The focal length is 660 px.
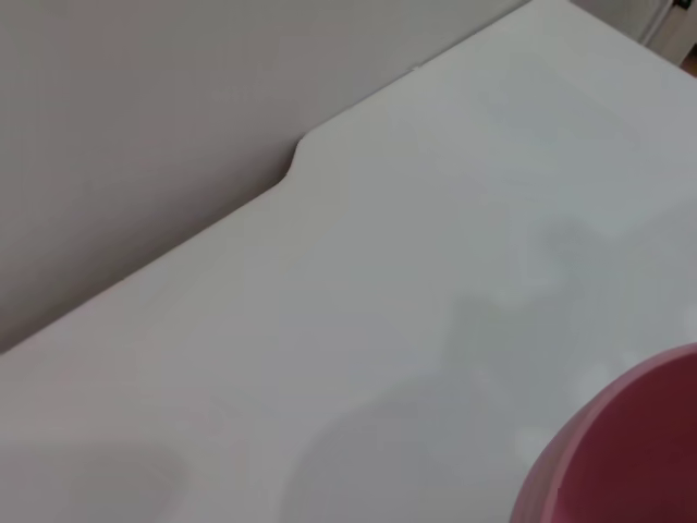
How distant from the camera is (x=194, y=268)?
1.325 ft

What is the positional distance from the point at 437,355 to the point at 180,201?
0.19 meters

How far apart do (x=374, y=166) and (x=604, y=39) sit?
1.091ft

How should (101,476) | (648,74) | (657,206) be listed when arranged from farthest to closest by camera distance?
(648,74)
(657,206)
(101,476)

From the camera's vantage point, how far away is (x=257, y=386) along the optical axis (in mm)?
361

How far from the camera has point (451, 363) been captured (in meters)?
0.39

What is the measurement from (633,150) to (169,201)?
382mm

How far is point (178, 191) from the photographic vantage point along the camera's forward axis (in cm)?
41.9

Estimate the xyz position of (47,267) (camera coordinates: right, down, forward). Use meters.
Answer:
(-0.163, 0.002, 0.371)

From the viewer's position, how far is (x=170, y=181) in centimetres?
40.7

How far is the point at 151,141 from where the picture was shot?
14.59 inches

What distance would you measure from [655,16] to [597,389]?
1116mm

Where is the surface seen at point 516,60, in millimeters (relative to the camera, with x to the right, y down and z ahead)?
(161, -187, 613)

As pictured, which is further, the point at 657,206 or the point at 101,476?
the point at 657,206

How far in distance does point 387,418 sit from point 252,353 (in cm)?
8.3

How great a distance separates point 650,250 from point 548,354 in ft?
0.46

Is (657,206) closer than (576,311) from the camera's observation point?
No

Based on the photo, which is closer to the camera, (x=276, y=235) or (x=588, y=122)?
(x=276, y=235)

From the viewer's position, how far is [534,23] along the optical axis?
0.66 m

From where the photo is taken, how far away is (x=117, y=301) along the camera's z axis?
1.250 feet

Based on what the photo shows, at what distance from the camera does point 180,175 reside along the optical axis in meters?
0.41

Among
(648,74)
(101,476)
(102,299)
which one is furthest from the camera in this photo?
(648,74)

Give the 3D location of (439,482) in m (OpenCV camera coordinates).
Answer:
(0.051, 0.113, 0.346)
